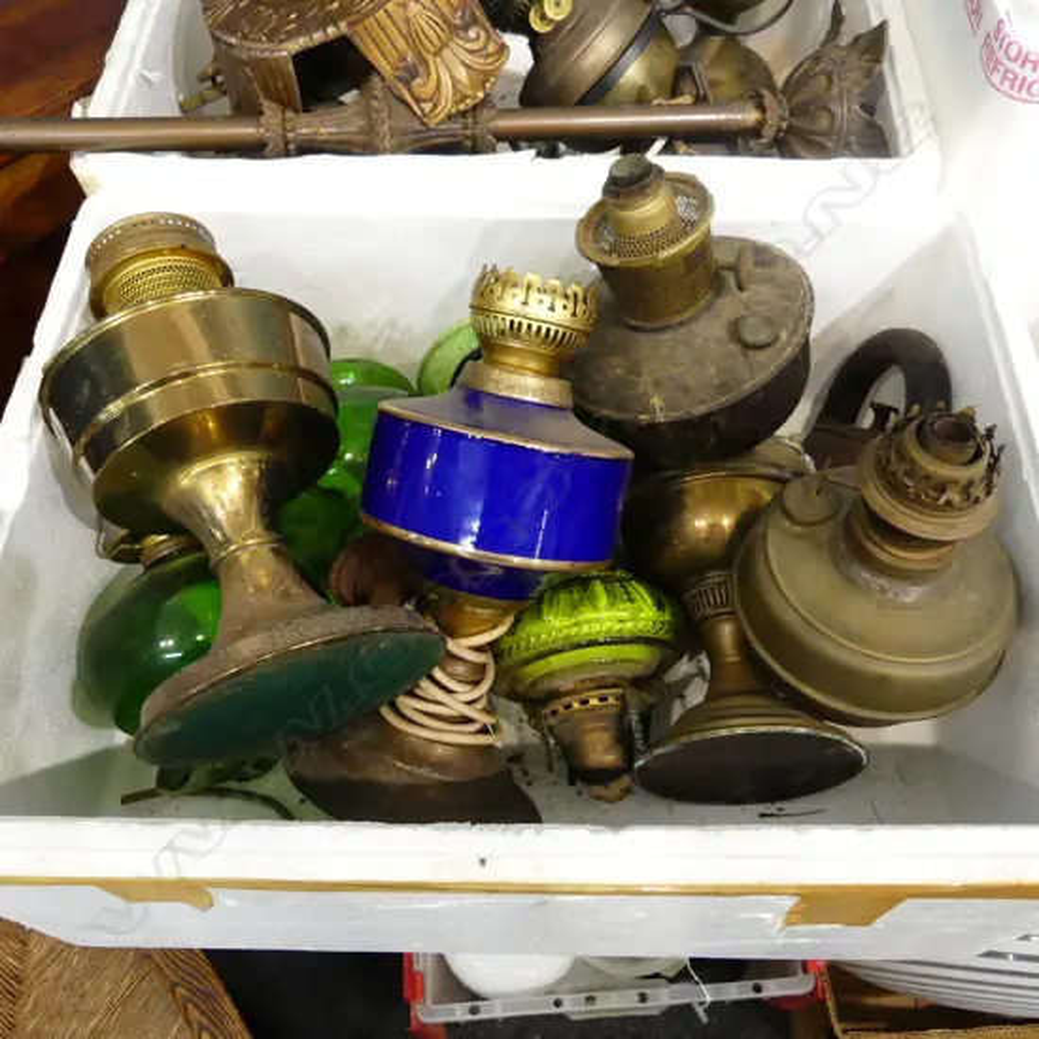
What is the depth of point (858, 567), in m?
0.512
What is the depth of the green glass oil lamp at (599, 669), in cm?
67.2
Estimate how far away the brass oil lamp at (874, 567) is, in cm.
58.6
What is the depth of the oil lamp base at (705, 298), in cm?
64.5
